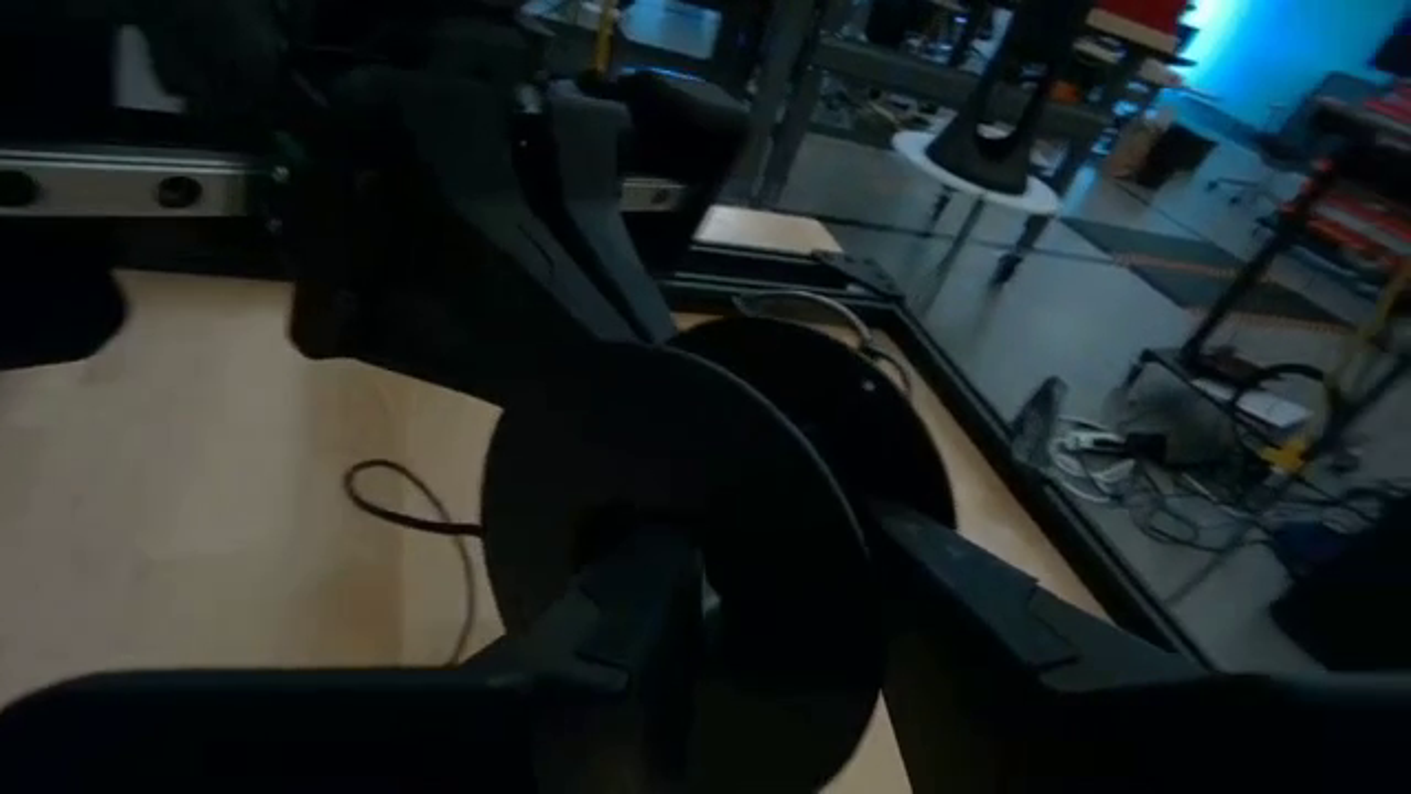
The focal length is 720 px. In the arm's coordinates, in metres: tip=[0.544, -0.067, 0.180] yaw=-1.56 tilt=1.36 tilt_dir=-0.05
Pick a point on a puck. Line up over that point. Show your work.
Puck: at (666, 431)
Spot straight below the gripper: below the picture
Error right in the picture: about -0.021 m
Error up in the picture: about -0.005 m, ignoring height (the point only appears above the landing spot because of the viewpoint)
Picture right, in the arm's axes = (cos(yaw), sin(yaw)) = (cos(-1.56), sin(-1.56)) = (0.011, -1.000)
Picture up, in the arm's axes = (-sin(yaw), cos(yaw)) = (1.000, 0.011)
Move = error right * picture right + error up * picture up = -0.021 * (0.011, -1.000) + (-0.005) * (1.000, 0.011) = (-0.005, 0.021) m
Goal = tip + move = (0.544, -0.067) + (-0.005, 0.021) = (0.539, -0.046) m
Length of the move = sqrt((-0.005)^2 + 0.021^2) = 0.022 m
Lined up to begin with (within 0.02 m)? 0.022 >= 0.02, so no
